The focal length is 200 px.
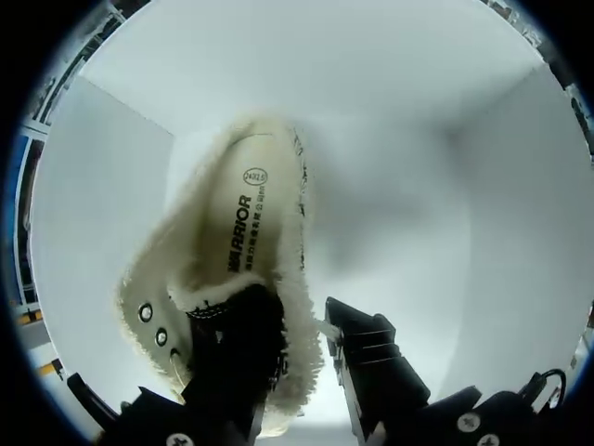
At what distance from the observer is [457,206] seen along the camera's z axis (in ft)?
0.459

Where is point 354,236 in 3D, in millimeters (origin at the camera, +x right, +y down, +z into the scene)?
(39, 7, 143)

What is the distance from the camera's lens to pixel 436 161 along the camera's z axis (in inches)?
5.61

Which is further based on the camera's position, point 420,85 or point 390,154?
point 390,154

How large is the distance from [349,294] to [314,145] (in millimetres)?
119

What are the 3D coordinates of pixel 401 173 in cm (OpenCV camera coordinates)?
(8.2, -4.5, 14.4)

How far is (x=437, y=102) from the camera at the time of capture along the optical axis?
0.352ft

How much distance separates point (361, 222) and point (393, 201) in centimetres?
3.3

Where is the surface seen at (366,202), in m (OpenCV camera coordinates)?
(0.049, -0.019, 0.144)

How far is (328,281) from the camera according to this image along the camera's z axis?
14.3 cm

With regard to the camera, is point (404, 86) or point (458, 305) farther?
point (458, 305)

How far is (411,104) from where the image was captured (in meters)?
0.120

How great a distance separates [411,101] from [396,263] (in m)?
0.133

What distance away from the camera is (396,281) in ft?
0.461

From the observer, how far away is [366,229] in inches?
5.64

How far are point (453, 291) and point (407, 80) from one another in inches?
7.17

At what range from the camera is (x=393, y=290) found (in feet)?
0.461

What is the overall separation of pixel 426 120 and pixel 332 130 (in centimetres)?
9.2

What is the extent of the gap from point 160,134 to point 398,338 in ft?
0.991

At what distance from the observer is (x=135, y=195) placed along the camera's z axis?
142 mm

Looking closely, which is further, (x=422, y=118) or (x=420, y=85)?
(x=422, y=118)
